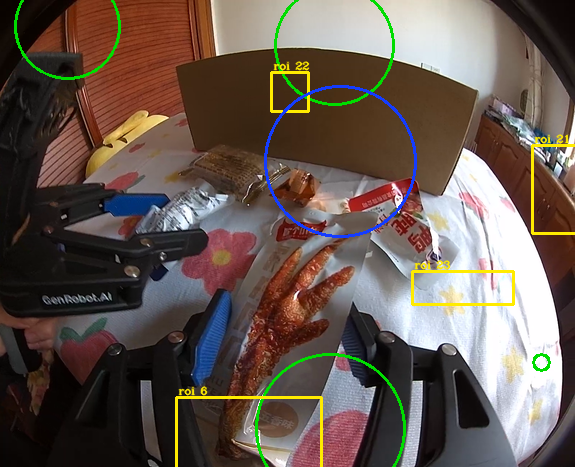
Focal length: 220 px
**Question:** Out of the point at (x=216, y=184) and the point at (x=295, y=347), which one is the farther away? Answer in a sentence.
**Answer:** Of the point at (x=216, y=184) and the point at (x=295, y=347), the one with the larger depth is the point at (x=216, y=184).

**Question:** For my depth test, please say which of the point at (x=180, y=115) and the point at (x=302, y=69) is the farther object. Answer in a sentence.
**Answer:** Comparing the point at (x=302, y=69) and the point at (x=180, y=115), the more distant object is the point at (x=180, y=115).

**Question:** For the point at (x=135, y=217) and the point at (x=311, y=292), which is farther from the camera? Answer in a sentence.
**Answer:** Checking the point at (x=135, y=217) against the point at (x=311, y=292), the farther from the camera turns out to be the point at (x=135, y=217).

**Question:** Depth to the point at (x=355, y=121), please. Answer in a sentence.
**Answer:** By my estimate, the point at (x=355, y=121) is 166 millimetres from the camera.

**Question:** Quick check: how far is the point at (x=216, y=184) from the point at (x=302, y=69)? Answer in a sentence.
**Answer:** Between the point at (x=216, y=184) and the point at (x=302, y=69), the distance is 128 millimetres.

